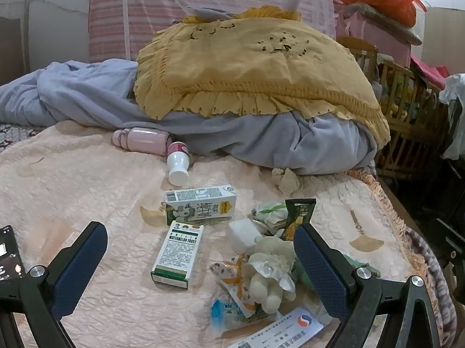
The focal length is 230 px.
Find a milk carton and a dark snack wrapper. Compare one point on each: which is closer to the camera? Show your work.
Milk carton: at (200, 205), depth ~ 35.8 cm
Dark snack wrapper: at (299, 218), depth ~ 29.8 cm
Comparison: 29.8 < 35.8
Closer: dark snack wrapper
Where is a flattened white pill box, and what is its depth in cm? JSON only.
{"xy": [271, 342], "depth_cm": 17.3}
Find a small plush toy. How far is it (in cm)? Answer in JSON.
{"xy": [268, 280], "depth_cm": 19.9}
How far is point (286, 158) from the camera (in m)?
0.435
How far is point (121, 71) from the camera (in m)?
0.666
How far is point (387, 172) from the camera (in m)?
0.980
